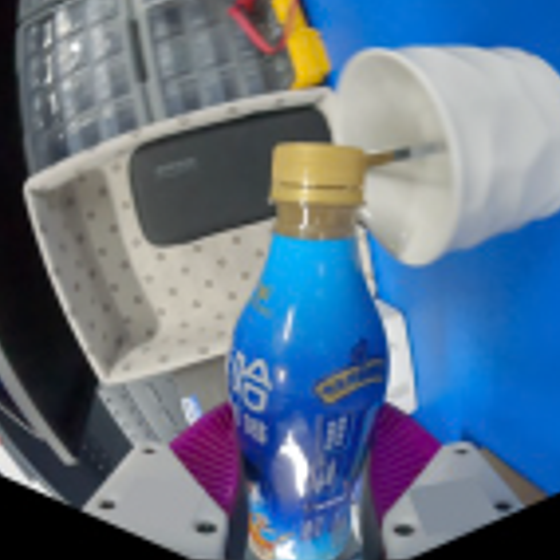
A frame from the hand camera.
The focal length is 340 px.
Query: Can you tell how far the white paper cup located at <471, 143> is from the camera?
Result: 8.1 cm
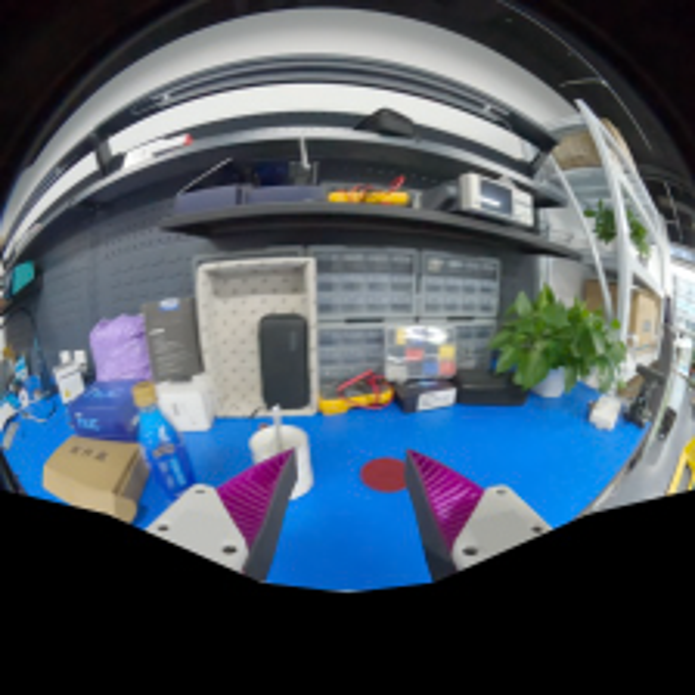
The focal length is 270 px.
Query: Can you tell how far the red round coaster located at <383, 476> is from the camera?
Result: 41.7 cm
